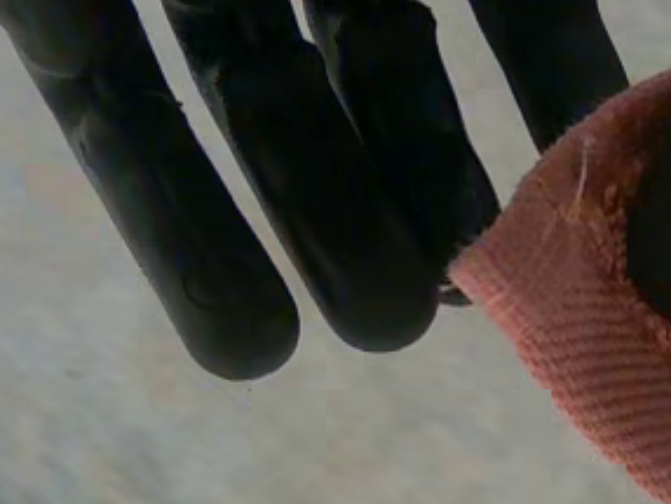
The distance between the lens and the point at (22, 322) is 30.3 inches.
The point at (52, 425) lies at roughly 30.0 inches from the camera.
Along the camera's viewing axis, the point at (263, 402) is 29.7 inches out.
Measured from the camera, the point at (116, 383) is 30.0 inches away.
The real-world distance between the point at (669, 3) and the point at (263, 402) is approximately 18.4 inches.
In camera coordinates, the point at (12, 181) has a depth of 30.6 inches.
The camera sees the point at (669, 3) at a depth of 29.7 inches.
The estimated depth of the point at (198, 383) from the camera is 29.8 inches.
